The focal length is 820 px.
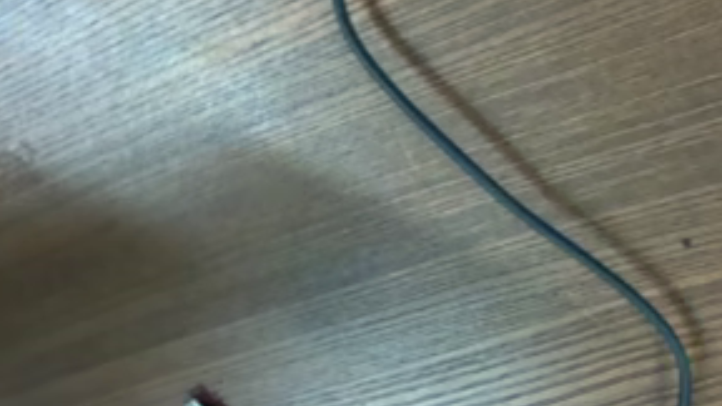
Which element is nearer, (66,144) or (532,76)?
(532,76)

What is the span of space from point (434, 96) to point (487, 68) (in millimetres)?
20

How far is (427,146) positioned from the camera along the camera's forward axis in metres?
0.267

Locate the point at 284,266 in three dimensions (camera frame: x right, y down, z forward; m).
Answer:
(-0.026, 0.023, 0.302)

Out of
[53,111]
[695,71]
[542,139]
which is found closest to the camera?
[695,71]

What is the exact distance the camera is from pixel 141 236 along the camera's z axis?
0.318m

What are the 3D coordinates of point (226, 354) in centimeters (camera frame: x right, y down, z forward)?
(-4.9, 5.7, 32.5)

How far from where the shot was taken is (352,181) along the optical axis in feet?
0.921

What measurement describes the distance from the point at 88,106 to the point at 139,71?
0.084 feet

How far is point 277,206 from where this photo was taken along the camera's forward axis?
294 mm

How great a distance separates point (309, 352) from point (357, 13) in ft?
0.420

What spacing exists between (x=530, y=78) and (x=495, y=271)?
0.224ft

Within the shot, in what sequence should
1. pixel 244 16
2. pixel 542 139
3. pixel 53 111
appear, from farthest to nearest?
pixel 53 111, pixel 244 16, pixel 542 139

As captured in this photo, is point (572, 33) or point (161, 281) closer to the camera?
point (572, 33)

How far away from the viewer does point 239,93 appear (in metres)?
0.283

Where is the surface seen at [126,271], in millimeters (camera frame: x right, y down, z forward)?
(-86, 26, 326)

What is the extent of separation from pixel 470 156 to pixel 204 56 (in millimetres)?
96

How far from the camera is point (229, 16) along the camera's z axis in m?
0.274

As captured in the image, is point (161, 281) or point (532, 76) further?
point (161, 281)

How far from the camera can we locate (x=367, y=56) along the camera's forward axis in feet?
0.857

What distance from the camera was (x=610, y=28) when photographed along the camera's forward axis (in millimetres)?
234

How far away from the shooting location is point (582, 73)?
9.49 inches

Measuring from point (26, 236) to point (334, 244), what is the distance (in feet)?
0.412
